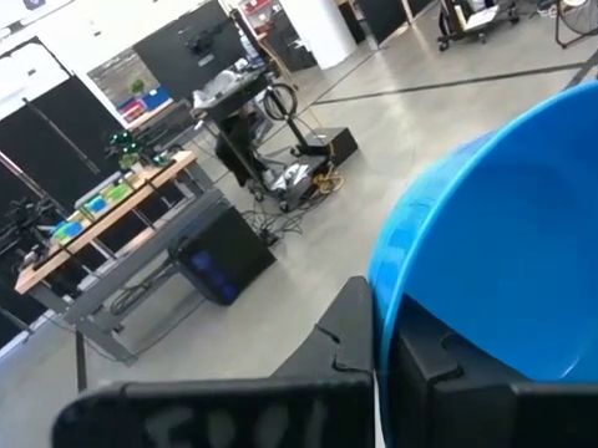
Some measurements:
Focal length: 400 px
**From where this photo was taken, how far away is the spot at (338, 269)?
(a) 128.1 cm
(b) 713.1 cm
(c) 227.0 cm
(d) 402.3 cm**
(c) 227.0 cm

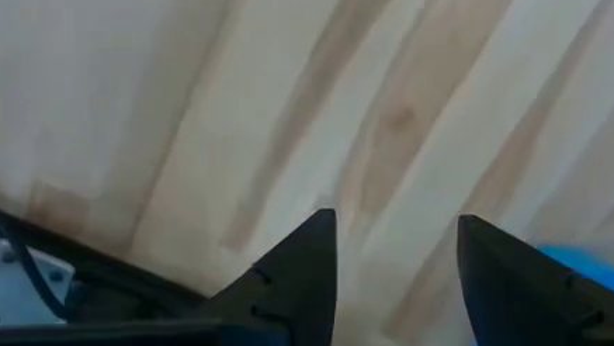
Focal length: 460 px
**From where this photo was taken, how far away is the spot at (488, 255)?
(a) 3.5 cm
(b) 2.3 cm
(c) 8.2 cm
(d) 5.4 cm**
(c) 8.2 cm

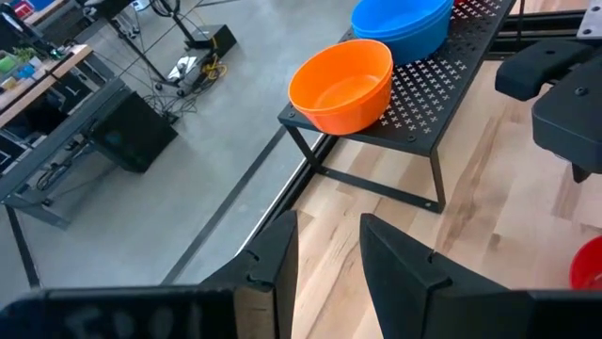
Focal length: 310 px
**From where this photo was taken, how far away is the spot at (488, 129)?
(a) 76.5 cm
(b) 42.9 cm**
(b) 42.9 cm

